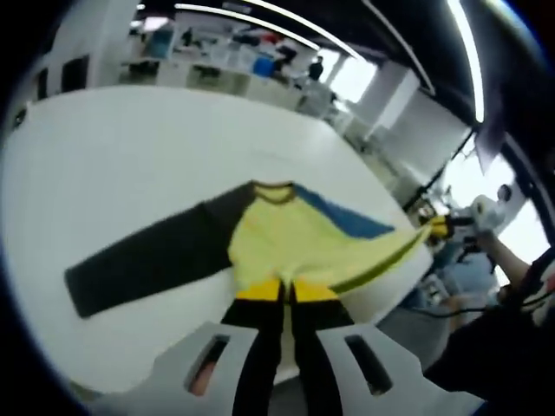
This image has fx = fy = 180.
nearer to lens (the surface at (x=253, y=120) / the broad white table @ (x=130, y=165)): The broad white table @ (x=130, y=165)
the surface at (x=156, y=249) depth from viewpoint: 0.240 m
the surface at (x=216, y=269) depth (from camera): 0.273 m
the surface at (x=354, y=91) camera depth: 4.094 m
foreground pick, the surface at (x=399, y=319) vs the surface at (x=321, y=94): The surface at (x=399, y=319)
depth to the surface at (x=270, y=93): 2.137 m
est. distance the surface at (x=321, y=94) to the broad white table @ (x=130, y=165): 2.392 m
